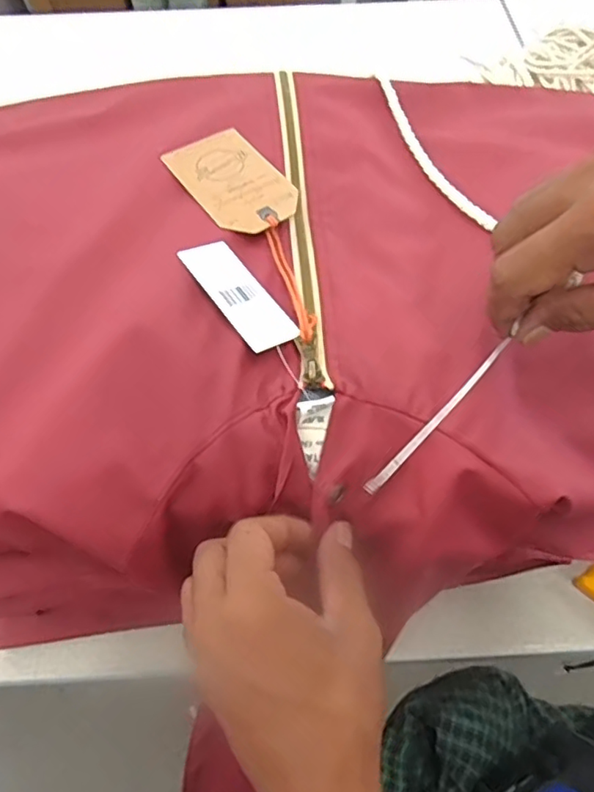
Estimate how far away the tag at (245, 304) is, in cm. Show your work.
Edges: (196, 246), (279, 346)
Real size: about 7.4 cm
Size in the image = sqrt((279 - 196)^2 + (346 - 246)^2) = 130 px
Focal length: about 580 px
Depth = focal length * real size / size in the image = 580 * 7.4 / 130 = 33.0 cm
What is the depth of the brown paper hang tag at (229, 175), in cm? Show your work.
Edges: (197, 140), (274, 226)
Real size: about 7.6 cm
Size in the image = sqrt((274 - 197)^2 + (226 - 140)^2) = 115 px
Depth = focal length * real size / size in the image = 580 * 7.6 / 115 = 38.3 cm
